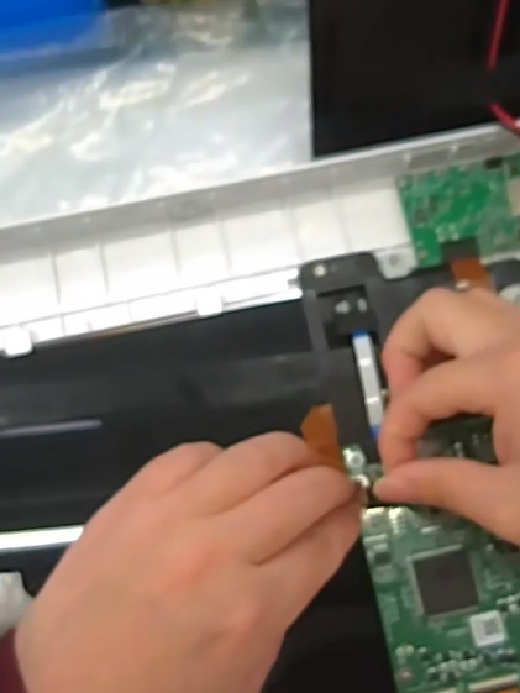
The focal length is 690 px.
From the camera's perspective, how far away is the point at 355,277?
0.276 metres

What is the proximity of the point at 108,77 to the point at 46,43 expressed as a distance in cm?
2.7

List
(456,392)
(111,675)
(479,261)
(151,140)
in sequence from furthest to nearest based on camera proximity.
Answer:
1. (151,140)
2. (479,261)
3. (456,392)
4. (111,675)

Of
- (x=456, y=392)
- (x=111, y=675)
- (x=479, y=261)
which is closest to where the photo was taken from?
(x=111, y=675)

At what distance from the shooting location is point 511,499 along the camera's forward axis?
19.7 cm

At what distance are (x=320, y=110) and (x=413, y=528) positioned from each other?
0.159 metres

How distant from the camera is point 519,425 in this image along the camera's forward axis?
19.6cm

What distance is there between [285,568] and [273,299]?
0.115 m

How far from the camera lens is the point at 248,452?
20.9 centimetres

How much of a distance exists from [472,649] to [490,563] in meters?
0.030

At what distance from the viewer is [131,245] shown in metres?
0.285

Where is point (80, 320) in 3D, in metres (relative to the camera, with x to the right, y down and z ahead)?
(-0.069, -0.009, 0.277)

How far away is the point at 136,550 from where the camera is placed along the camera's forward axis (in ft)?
0.626

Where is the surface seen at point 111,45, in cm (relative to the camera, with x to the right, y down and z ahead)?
(-6.0, -12.3, 30.6)

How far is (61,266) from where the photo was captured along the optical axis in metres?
0.285

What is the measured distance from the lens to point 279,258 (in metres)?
0.282

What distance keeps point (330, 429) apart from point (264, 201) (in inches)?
3.82

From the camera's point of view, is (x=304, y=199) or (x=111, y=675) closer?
(x=111, y=675)

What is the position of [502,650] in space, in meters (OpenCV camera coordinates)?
(0.084, 0.106, 0.226)

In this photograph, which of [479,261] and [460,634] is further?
[479,261]

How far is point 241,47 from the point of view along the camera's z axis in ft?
1.009

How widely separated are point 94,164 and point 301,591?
0.196 meters
